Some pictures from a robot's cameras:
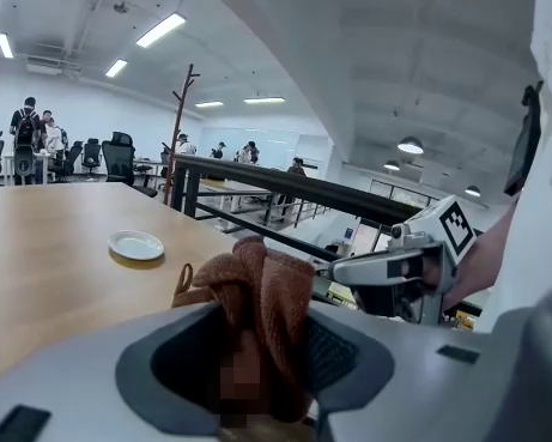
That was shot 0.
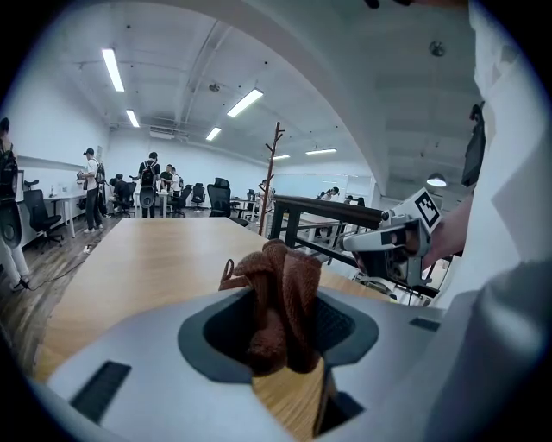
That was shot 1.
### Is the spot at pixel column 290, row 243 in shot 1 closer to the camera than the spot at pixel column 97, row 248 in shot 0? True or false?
False.

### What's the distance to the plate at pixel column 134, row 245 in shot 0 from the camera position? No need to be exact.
42 cm.

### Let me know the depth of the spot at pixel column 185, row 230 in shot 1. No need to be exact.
68 cm.

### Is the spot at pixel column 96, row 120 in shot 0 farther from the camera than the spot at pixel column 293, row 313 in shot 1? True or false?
True.

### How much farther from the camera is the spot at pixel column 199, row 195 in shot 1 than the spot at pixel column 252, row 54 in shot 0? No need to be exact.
159 cm.

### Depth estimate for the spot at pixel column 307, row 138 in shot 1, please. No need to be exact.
415 cm.

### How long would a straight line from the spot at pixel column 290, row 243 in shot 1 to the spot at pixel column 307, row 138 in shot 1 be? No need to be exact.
468 cm.

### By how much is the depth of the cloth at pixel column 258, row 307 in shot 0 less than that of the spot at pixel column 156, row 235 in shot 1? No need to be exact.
44 cm.

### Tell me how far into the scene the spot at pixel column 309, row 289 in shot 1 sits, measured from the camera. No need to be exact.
8 cm.

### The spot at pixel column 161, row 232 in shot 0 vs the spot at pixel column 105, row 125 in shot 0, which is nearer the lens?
The spot at pixel column 161, row 232 in shot 0.

